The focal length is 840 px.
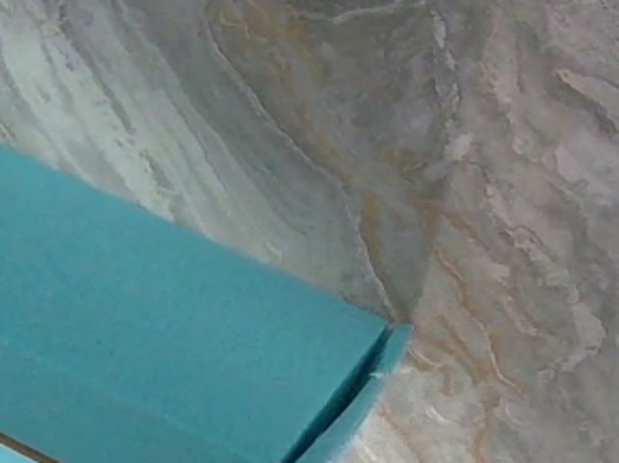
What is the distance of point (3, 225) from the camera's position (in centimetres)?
18.3

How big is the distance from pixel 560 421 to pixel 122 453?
0.514ft

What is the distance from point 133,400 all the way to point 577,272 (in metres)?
0.144

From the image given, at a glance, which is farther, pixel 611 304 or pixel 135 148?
pixel 135 148

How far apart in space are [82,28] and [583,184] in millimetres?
154

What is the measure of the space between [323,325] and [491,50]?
0.291 feet

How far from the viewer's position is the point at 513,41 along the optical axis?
228 millimetres

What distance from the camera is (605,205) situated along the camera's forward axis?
0.225 meters

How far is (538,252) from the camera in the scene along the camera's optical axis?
229mm

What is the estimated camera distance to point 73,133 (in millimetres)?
258

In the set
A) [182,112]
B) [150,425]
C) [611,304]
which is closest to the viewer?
[150,425]

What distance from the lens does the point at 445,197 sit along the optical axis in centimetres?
23.4

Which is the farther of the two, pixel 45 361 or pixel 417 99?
pixel 417 99

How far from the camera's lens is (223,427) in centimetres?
12.7

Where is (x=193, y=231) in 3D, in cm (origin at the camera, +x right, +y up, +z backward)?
(-3.5, 0.0, -24.8)

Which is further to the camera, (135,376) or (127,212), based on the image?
(127,212)

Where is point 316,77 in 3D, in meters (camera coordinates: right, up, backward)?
(0.002, 0.043, -0.240)

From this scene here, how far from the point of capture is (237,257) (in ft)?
0.787

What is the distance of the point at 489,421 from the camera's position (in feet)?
0.768

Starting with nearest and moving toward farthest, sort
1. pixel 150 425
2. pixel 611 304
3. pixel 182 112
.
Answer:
1. pixel 150 425
2. pixel 611 304
3. pixel 182 112

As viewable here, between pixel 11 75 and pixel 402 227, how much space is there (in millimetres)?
130

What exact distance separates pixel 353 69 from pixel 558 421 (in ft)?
0.374

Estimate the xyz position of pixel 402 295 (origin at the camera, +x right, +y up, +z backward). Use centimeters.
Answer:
(2.6, -1.8, -23.8)
